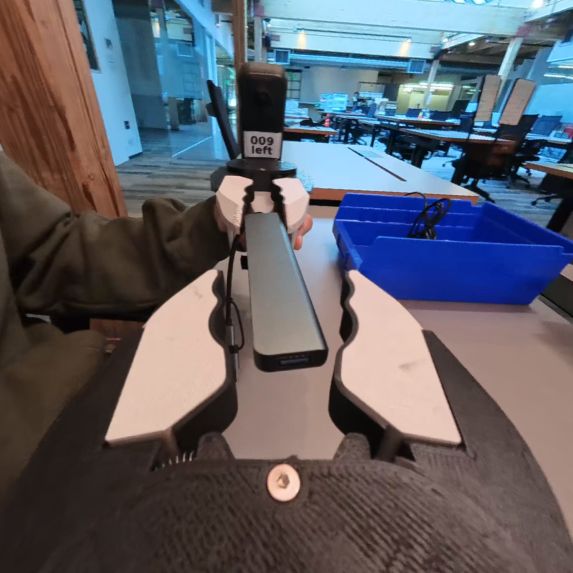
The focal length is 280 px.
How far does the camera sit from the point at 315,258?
51.9cm

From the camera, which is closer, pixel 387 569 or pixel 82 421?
pixel 387 569

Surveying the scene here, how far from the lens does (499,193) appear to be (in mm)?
4218

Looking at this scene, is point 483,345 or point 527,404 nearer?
point 527,404

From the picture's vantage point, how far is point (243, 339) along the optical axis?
1.064 feet

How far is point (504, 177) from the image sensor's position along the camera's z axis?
496.4 cm

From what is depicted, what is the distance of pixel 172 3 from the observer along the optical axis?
16.178 feet

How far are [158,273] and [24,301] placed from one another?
0.521 ft

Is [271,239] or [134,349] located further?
[271,239]

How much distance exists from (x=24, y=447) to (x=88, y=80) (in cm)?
86.9

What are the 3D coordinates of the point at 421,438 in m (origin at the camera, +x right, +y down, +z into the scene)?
(0.029, 0.034, 0.061)

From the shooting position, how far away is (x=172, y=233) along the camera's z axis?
333mm

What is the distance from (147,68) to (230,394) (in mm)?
6202

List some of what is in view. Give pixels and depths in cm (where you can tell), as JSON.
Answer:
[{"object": "black cable", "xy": [428, 216]}, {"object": "hub", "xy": [278, 298], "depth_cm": 11.8}, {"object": "blue bin", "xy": [453, 262], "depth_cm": 37.6}]

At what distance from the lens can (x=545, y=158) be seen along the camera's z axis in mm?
4443

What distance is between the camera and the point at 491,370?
31.5 centimetres

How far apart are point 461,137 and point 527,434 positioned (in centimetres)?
351.6

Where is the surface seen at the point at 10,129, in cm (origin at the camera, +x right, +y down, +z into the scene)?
(-63.0, -35.8, 62.5)
